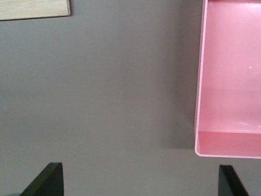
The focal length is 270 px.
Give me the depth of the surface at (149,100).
0.600 m.
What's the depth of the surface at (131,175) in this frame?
0.656 m.
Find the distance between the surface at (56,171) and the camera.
0.150 m.
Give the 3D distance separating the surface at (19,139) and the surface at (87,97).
0.196 m.
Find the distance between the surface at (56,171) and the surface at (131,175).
0.528 m.
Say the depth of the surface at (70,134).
0.646 m.
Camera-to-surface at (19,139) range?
0.666 m.
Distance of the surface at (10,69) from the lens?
0.621 m.
